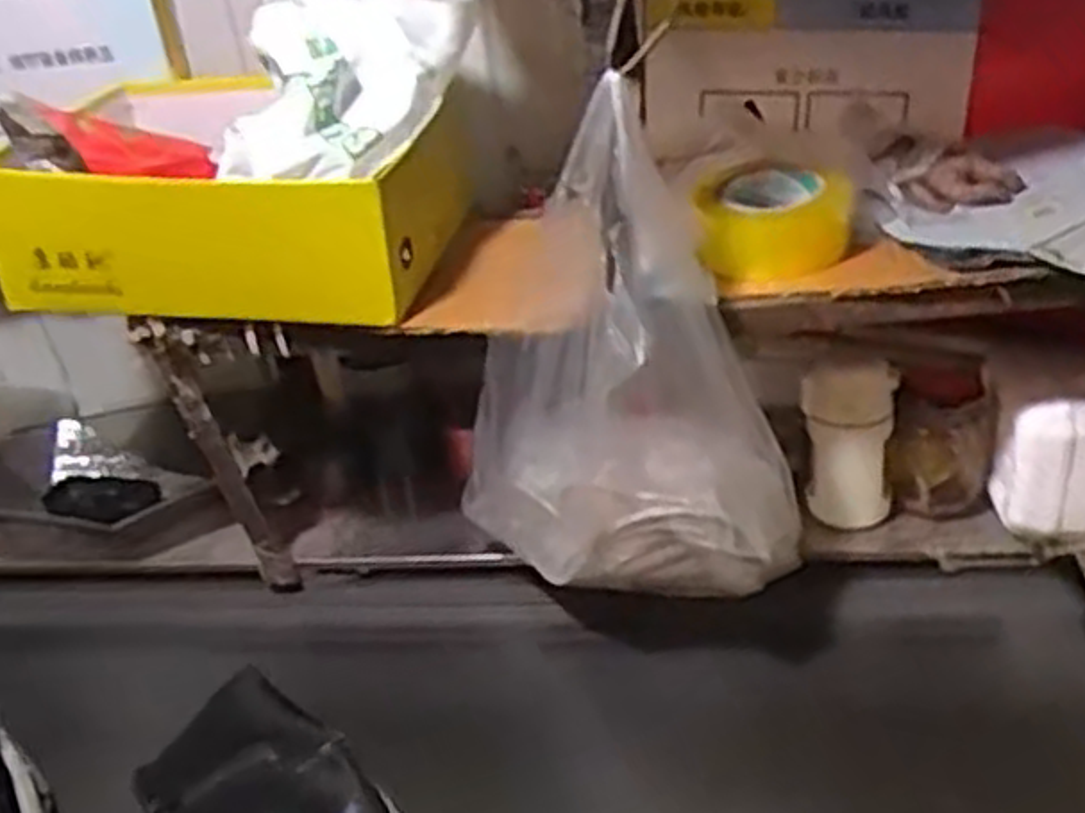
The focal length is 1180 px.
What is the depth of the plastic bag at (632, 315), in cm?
90.0
